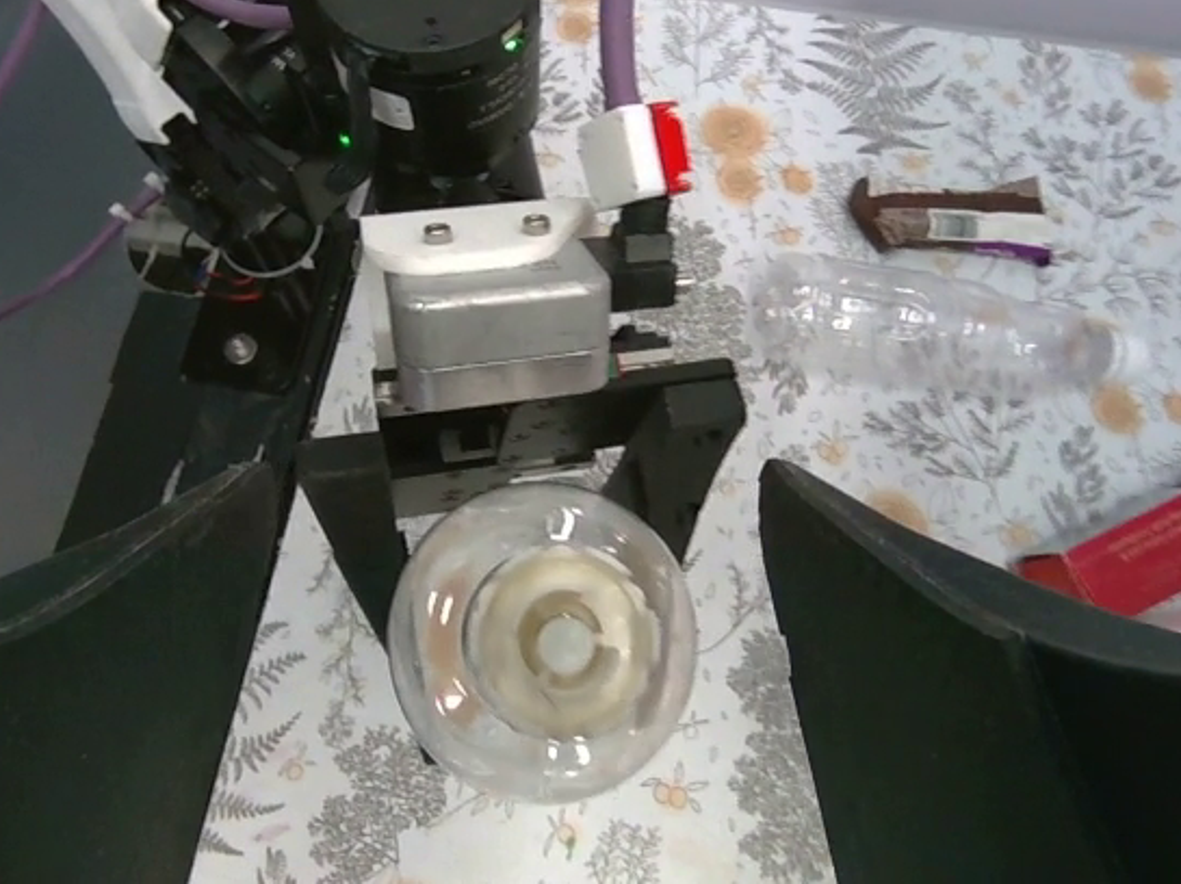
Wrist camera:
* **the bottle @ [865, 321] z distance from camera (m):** 0.521
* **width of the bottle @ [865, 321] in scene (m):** 0.065
